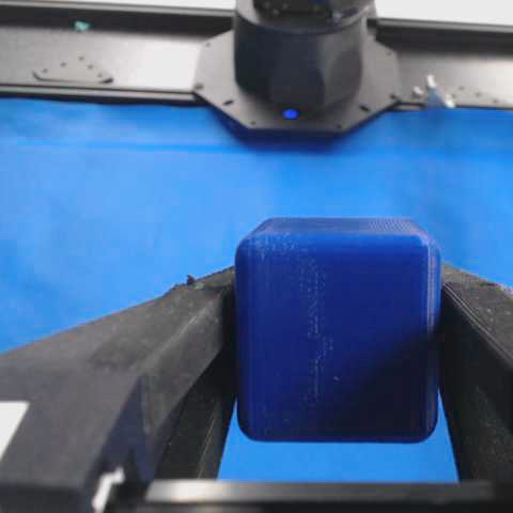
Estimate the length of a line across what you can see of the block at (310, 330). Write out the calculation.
Physical size ≈ 3.8 cm
Opposite edges: (235, 330), (436, 330)
Size in pixels = 436 - 235 = 201 px
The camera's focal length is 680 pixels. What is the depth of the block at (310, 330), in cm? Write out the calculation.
Distance = focal length · physical size / size in pixels = 680 · 3.8 / 201 = 12.9 cm
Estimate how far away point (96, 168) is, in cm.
59.8
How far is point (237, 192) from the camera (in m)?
0.588
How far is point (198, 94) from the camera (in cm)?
64.7
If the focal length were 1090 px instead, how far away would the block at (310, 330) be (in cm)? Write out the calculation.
Distance = focal length · physical size / size in pixels = 1090 · 3.8 / 201 = 20.6 cm
